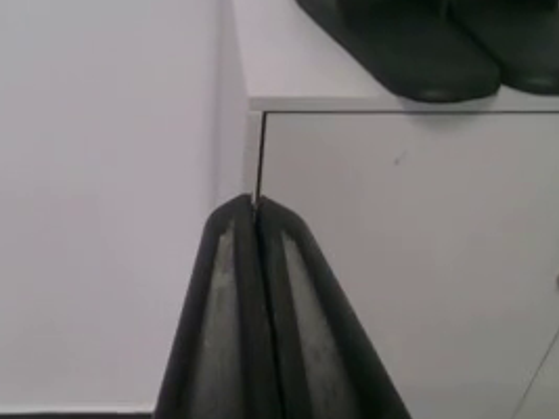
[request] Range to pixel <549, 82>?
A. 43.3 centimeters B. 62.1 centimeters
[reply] A
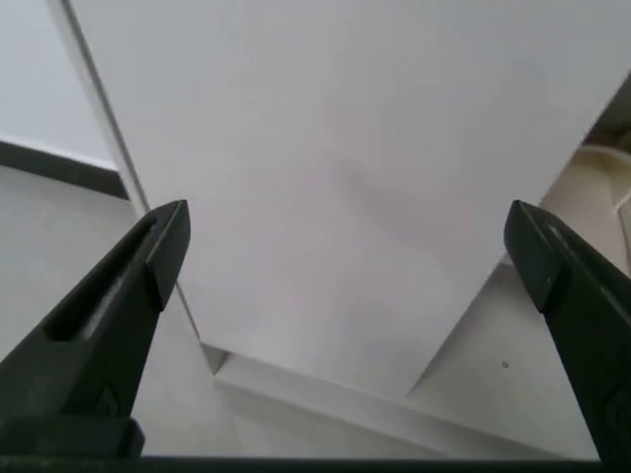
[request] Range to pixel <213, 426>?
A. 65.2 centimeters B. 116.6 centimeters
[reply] A
